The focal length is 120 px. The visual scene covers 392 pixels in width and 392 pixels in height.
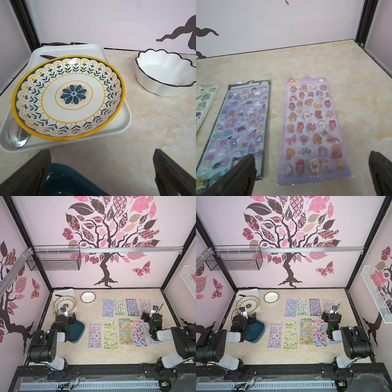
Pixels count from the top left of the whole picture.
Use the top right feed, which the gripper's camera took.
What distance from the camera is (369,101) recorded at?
8.70 inches

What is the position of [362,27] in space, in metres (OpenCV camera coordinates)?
(0.252, -0.243, 0.393)

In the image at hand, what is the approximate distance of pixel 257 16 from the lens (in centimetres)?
38.0

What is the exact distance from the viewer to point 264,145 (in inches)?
7.71

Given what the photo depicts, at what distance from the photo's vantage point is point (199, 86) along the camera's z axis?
0.320 m

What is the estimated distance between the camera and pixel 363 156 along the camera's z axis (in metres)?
0.162

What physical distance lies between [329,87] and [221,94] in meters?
0.238

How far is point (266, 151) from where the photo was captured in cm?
19.4

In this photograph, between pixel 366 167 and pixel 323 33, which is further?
pixel 323 33

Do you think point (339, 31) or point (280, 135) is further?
point (339, 31)

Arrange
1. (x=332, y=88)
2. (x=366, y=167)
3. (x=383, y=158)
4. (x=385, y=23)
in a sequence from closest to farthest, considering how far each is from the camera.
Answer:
(x=383, y=158)
(x=366, y=167)
(x=332, y=88)
(x=385, y=23)

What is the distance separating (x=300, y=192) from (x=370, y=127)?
14.1 cm

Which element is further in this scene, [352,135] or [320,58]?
[320,58]

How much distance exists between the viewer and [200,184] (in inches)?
7.10

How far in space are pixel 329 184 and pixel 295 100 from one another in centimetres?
14.6

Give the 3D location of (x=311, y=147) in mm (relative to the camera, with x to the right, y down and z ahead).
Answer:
(28, 70, 185)

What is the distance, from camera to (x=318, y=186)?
0.152 m

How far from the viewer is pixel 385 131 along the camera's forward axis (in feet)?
0.583

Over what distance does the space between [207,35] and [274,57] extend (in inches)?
8.38

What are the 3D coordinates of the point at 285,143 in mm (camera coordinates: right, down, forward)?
(-11, 67, 195)

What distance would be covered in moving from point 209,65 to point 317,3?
0.371m

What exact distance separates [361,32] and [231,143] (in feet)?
1.630

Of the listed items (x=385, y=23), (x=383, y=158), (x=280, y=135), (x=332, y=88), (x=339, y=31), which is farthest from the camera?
(x=339, y=31)
